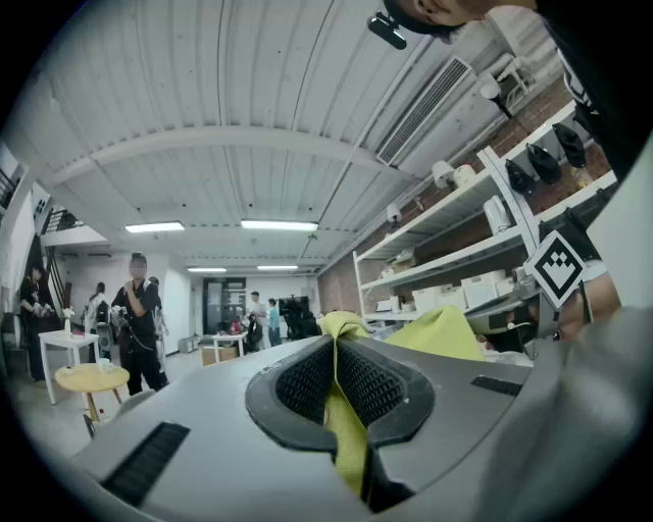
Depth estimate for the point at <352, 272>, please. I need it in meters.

3.845 meters.

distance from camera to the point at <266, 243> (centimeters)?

Its depth is about 377.3 centimeters.

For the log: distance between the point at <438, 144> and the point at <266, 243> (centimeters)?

I'd say 386.7 centimeters.

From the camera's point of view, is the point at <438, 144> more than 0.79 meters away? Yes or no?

yes

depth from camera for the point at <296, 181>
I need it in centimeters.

I'd estimate 204.2 centimeters.

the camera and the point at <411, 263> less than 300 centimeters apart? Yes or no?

yes

